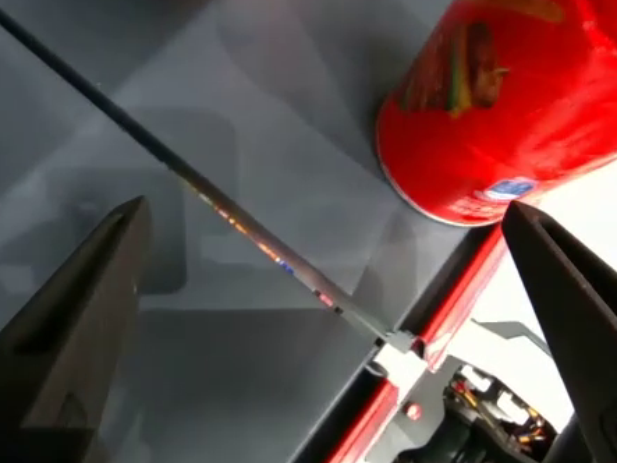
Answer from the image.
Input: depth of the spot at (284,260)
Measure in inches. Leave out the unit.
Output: 6.5
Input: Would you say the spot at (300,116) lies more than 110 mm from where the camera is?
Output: yes
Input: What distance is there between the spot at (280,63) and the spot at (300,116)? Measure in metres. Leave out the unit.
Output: 0.024
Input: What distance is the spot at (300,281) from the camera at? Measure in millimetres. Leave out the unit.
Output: 164
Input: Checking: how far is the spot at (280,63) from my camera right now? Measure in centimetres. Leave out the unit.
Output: 18.4
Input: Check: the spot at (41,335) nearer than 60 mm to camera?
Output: no
